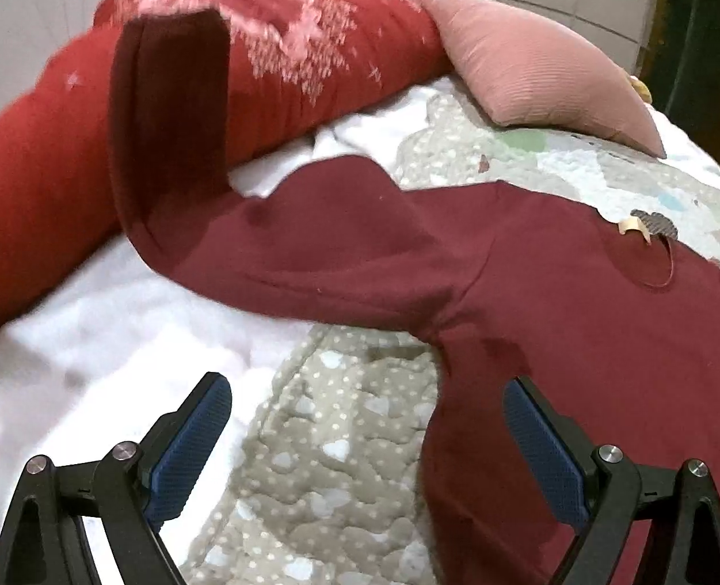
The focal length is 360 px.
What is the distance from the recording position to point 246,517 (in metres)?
0.13

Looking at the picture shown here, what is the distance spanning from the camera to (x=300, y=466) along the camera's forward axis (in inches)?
5.94

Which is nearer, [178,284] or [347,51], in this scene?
[178,284]

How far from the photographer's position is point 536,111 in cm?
37.3

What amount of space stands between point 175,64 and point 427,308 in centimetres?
22.7

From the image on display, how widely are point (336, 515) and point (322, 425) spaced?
46mm

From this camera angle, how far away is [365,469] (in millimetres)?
152

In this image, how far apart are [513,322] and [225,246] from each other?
0.20 metres

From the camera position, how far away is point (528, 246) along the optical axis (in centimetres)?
25.2

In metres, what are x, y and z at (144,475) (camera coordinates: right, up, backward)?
(-0.049, -0.042, -0.062)

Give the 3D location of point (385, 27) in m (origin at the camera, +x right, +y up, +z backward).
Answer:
(0.035, 0.388, -0.413)

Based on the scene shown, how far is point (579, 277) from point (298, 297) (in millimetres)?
205

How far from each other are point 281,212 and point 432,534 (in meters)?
0.21

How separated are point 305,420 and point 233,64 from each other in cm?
28.1

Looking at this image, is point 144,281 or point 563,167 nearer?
point 144,281

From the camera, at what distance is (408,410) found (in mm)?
173

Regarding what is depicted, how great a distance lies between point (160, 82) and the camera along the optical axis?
0.571ft

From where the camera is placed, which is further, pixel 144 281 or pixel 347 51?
pixel 347 51

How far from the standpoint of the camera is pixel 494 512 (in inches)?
5.03

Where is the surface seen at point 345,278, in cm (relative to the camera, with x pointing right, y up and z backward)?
(-0.8, 0.8, -20.9)

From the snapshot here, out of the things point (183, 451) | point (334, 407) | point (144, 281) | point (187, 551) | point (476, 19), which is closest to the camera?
point (183, 451)

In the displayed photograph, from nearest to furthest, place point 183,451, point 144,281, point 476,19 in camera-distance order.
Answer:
1. point 183,451
2. point 144,281
3. point 476,19

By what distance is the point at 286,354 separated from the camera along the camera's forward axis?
198mm
